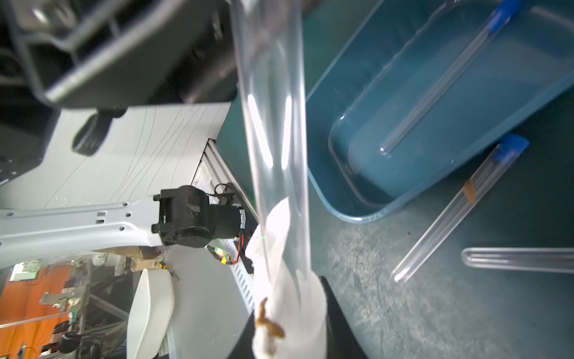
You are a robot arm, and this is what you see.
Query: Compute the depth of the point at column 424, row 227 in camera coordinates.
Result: 7.9 in
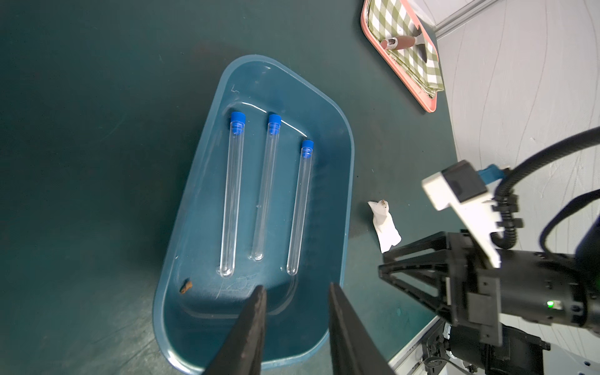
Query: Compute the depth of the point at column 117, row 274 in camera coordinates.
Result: 6.4 in
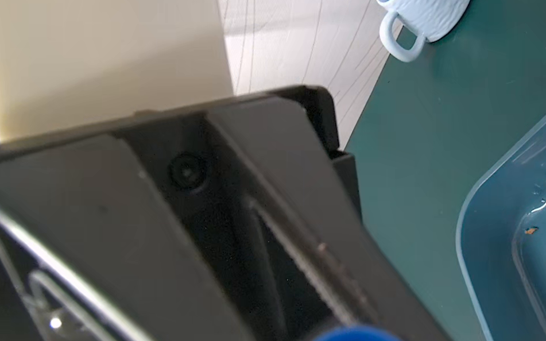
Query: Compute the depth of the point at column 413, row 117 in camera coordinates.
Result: 19.3 in
